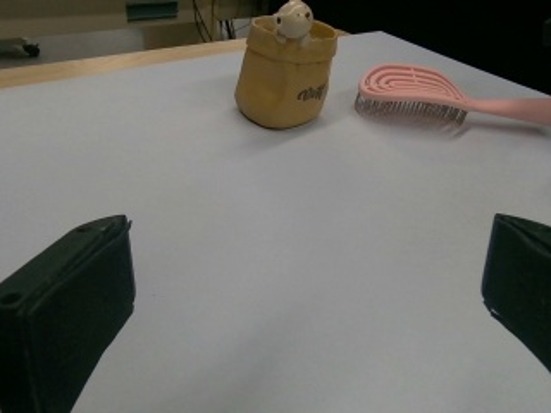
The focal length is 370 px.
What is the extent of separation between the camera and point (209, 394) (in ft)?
0.488

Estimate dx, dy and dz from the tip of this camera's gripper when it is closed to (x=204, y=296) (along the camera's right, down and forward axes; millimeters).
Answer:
(-44, 38, 72)

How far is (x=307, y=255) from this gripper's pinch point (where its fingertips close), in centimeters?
10.8

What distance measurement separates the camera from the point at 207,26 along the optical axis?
1.626 m

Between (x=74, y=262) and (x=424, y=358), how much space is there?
0.165m

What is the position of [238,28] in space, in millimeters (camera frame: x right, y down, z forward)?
(-207, -994, 2064)

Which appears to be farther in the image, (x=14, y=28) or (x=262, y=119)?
(x=14, y=28)

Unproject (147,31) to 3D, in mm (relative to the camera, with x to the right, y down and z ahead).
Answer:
(-690, -940, 1976)

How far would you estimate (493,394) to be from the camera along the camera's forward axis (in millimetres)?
168

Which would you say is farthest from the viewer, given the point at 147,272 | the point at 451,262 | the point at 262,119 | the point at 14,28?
the point at 14,28

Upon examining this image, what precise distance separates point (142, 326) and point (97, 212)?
0.279 ft

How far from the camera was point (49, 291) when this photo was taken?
0.197ft

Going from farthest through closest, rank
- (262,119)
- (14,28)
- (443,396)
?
(14,28), (262,119), (443,396)

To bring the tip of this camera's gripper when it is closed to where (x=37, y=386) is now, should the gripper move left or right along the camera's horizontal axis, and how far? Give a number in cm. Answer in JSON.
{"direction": "left", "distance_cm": 4.6}

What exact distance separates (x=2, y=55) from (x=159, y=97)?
188.4cm

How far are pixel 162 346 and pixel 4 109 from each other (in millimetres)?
256

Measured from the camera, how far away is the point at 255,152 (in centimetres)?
29.8

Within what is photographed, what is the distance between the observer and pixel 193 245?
0.691 feet

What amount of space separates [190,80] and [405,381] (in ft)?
1.120

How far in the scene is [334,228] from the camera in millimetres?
241

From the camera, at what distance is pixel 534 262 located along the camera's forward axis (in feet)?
0.246

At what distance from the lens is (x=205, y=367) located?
0.157m

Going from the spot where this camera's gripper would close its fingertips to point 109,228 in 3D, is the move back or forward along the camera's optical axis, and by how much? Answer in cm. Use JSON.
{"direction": "back", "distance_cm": 3.3}

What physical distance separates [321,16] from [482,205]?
59.65 inches

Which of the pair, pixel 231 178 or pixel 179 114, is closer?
pixel 231 178

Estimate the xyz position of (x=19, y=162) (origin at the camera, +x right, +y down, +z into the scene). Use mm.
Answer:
(-171, -29, 244)

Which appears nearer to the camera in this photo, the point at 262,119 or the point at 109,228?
the point at 109,228
